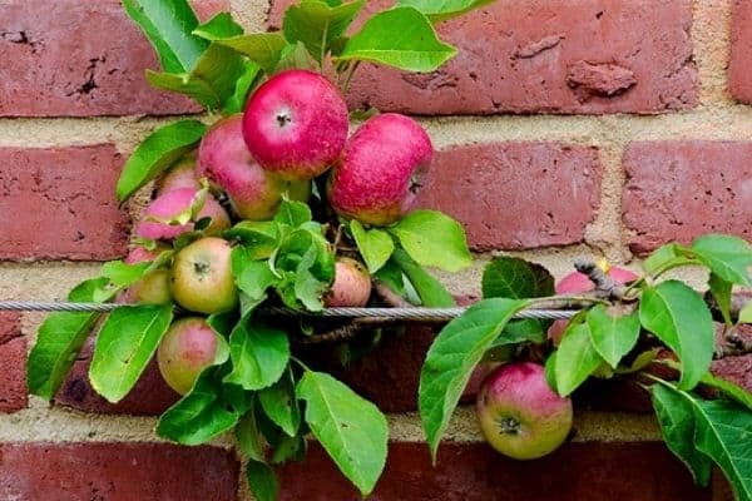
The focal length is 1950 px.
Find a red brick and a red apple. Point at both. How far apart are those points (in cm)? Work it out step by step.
Red brick: at (517, 193), depth ≈ 126.1 cm
Red apple: at (296, 124), depth ≈ 112.8 cm
Offset in the image plane ≈ 14.2 cm
Depth offset = 126.1 - 112.8 = 13.3 cm
Distance = sqrt(offset in the image plane^2 + depth offset^2) = sqrt(14.2^2 + 13.3^2) = 19.5 cm
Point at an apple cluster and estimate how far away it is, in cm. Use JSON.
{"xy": [257, 191], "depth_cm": 115.1}
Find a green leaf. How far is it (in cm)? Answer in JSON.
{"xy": [458, 361], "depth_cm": 110.9}
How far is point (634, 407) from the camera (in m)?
1.24
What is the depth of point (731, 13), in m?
1.26
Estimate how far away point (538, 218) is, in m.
1.26
